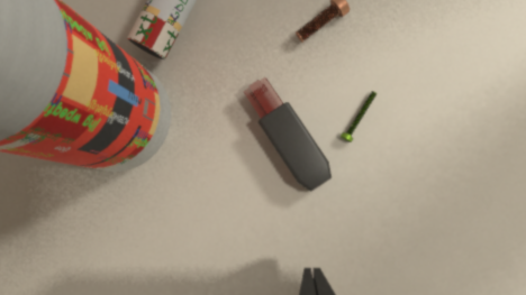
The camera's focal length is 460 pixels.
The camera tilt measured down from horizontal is 79°.
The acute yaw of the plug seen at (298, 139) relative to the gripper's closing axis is 58°.
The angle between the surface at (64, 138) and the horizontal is 90°.
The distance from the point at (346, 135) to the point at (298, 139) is 2.2 cm.
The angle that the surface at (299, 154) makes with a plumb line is 90°.
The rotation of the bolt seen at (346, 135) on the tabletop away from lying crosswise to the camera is 58°.
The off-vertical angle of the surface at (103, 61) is 0°.
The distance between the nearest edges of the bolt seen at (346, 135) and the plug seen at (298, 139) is 1.1 cm.
